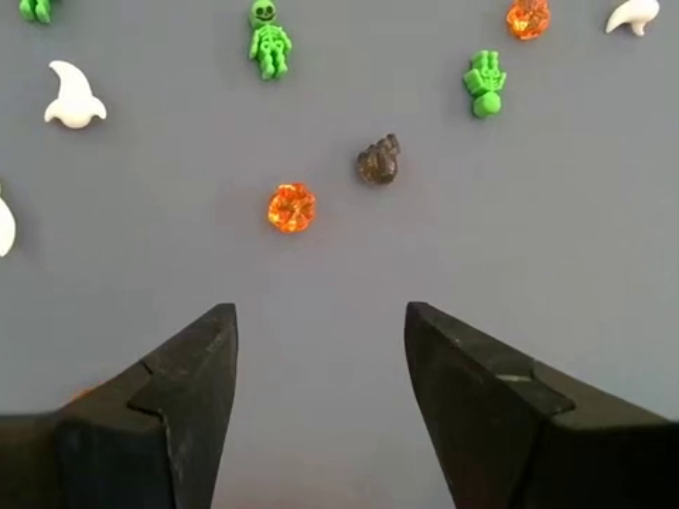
Viewing this photo on a small screen that starts at the top and scrolls down, which of the orange pumpkin or the green skeleton comes into view first? Answer: the green skeleton
A scan reads the image's pixels row by row starting from the bottom. Which does it reach first, the orange pumpkin or the green skeleton? Answer: the orange pumpkin
